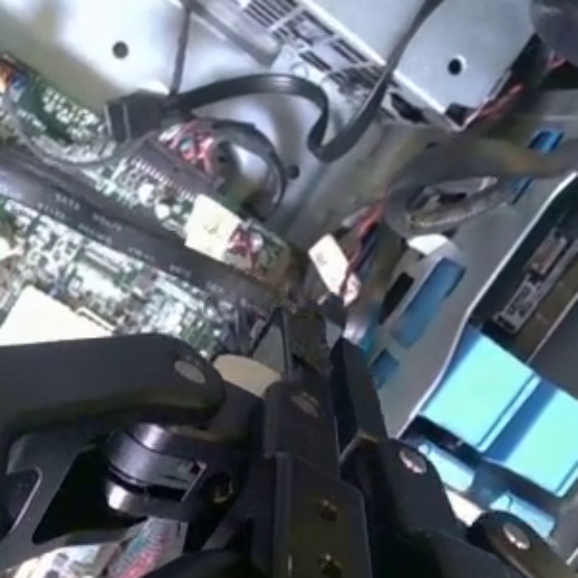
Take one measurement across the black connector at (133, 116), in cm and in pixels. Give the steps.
Physical size: about 2.1 cm
Endpoints: (108, 124), (165, 108)
Size in pixels = sqrt((165 - 108)^2 + (124 - 108)^2) = 59 px
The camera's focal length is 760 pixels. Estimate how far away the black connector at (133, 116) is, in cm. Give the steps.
Depth = focal length * physical size / size in pixels = 760 * 2.1 / 59 = 27.1 cm
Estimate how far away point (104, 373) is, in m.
0.099
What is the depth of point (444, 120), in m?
0.235
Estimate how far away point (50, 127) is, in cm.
28.6
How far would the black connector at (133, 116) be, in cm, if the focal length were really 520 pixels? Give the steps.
Depth = focal length * physical size / size in pixels = 520 * 2.1 / 59 = 18.5 cm
